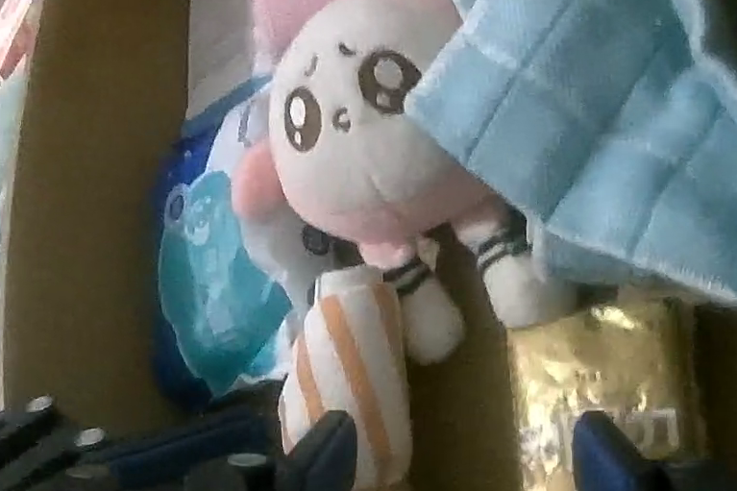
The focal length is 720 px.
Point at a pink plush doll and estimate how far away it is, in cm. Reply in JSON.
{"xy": [356, 170], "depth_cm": 21.8}
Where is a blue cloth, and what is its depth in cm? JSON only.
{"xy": [597, 88], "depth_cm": 18.5}
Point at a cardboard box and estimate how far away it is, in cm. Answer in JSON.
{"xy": [74, 305], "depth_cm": 27.0}
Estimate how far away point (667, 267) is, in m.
0.165
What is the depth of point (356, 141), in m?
0.213
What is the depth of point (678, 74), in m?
0.183
